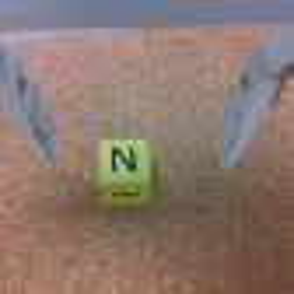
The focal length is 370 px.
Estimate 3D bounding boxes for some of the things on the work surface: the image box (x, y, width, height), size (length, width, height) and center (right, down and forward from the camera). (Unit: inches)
yellow letter cube: [98, 140, 52, 66]; [1.4, 1.3, 1.4]; [-0.6, 0.8, 10.3] in

